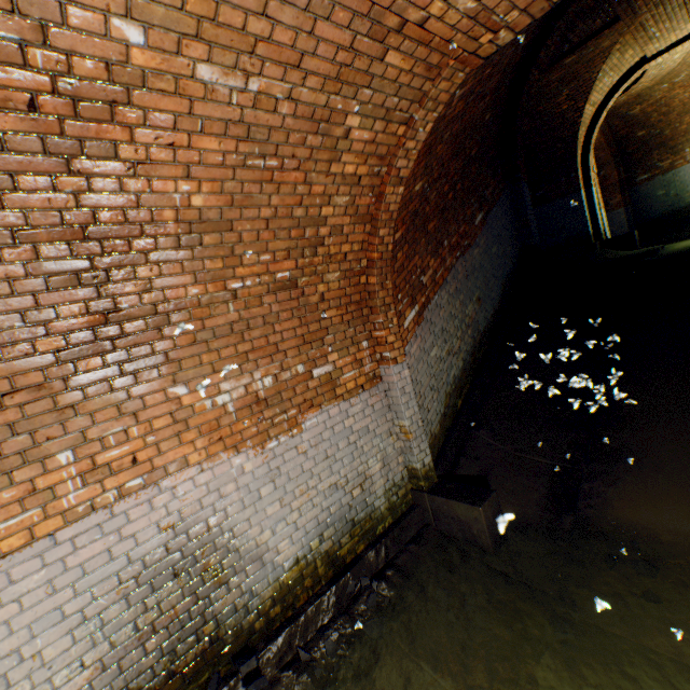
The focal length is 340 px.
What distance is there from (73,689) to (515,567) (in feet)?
12.3

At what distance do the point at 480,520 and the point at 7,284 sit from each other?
4264 mm

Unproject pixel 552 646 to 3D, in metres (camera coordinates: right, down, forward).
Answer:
(1.76, 2.55, 2.92)

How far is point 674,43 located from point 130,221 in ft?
41.8

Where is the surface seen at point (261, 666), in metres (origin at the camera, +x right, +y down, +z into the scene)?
(-0.68, 2.62, 2.81)

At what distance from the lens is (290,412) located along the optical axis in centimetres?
334

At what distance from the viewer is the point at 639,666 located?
103 inches

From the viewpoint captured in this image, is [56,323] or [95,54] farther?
[56,323]

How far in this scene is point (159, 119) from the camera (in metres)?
1.93

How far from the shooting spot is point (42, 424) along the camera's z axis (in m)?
2.18

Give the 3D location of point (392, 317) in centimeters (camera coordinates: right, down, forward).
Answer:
(56, -32, 404)

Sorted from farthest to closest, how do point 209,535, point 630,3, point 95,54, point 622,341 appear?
point 630,3 > point 622,341 > point 209,535 > point 95,54

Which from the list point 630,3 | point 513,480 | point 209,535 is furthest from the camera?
point 630,3

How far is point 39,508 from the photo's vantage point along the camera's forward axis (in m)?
2.16

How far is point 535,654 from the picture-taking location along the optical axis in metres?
2.88

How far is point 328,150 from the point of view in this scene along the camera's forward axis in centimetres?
277

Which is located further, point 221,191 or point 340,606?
point 340,606

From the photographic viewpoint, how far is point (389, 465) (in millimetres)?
4102

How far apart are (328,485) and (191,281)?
2348 millimetres

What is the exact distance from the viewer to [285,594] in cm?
312

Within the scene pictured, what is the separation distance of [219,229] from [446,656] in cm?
396

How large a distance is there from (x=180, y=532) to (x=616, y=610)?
3.72 meters

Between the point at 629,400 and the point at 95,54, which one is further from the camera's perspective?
the point at 95,54
